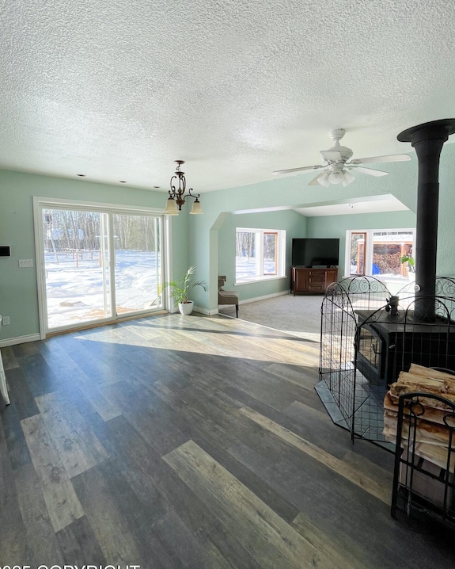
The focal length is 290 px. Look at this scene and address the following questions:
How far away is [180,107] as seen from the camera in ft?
6.94

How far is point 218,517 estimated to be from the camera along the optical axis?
1.60 meters

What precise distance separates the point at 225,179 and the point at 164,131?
2069 mm

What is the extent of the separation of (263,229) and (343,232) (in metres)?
2.70

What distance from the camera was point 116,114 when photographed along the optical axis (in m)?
2.24

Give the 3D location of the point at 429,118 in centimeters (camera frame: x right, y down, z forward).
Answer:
(161, -132, 230)

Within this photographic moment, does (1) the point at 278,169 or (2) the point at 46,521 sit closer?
(2) the point at 46,521

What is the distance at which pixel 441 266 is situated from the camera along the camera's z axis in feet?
9.69

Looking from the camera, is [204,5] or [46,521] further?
[46,521]

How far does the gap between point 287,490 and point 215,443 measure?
62cm

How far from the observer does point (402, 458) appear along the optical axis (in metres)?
1.68

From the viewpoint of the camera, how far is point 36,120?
2367mm

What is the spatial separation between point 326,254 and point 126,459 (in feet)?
26.4

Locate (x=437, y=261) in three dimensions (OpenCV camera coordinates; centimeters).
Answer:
(216, -23, 297)

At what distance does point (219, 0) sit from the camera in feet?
3.82

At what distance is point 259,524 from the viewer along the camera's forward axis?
5.13 feet

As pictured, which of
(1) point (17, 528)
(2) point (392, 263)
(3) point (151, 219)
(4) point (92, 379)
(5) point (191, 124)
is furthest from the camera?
(2) point (392, 263)

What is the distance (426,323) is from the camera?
243cm

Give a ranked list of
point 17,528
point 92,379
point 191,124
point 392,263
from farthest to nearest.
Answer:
point 392,263, point 92,379, point 191,124, point 17,528

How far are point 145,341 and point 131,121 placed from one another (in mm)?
3015

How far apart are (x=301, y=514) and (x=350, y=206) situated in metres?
7.50

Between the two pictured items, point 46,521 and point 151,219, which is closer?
point 46,521

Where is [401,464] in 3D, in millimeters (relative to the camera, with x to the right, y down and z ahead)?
(1052, 1085, 1742)
